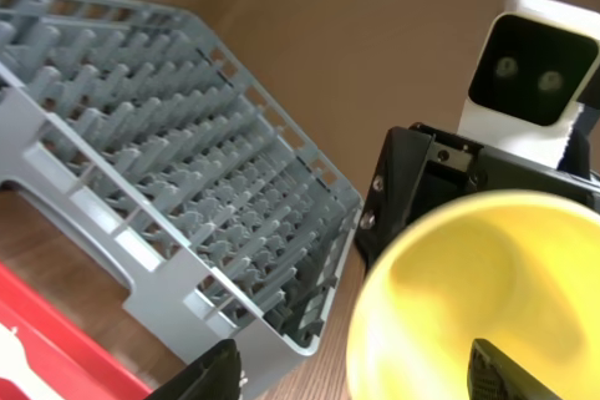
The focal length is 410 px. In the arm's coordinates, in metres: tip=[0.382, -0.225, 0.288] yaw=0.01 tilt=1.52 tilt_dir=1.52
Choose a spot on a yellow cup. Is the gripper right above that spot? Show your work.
Yellow cup: at (513, 271)
Where the gripper would land: below the picture
Offset right in the picture ≈ 0.038 m
Offset up in the picture ≈ 0.038 m
Picture right, in the arm's axes = (cos(yaw), sin(yaw)) = (cos(0.01), sin(0.01)) = (1.000, 0.010)
Picture up, in the arm's axes = (-sin(yaw), cos(yaw)) = (-0.010, 1.000)
Move = offset right × picture right + offset up × picture up = 0.038 × (1.000, 0.010) + 0.038 × (-0.010, 1.000) = (0.038, 0.038) m
Goal = tip + move = (0.382, -0.225) + (0.038, 0.038) = (0.420, -0.187) m
Length of the move = √(0.038² + 0.038²) = 0.054 m
Lined up (within 0.02 m)? 0.054 ≥ 0.02, so no
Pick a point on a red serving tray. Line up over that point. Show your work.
Red serving tray: at (74, 364)
Where the gripper would land: below the picture
Offset right in the picture ≈ -0.024 m
Offset up in the picture ≈ 0.153 m
Picture right, in the arm's axes = (cos(yaw), sin(yaw)) = (cos(0.01), sin(0.01)) = (1.000, 0.010)
Picture up, in the arm's axes = (-sin(yaw), cos(yaw)) = (-0.010, 1.000)
Move = offset right × picture right + offset up × picture up = -0.024 × (1.000, 0.010) + 0.153 × (-0.010, 1.000) = (-0.026, 0.153) m
Goal = tip + move = (0.382, -0.225) + (-0.026, 0.153) = (0.356, -0.072) m
Length of the move = √((-0.026)² + 0.153²) = 0.155 m
Lined up before the move (within 0.02 m)? 0.155 ≥ 0.02, so no
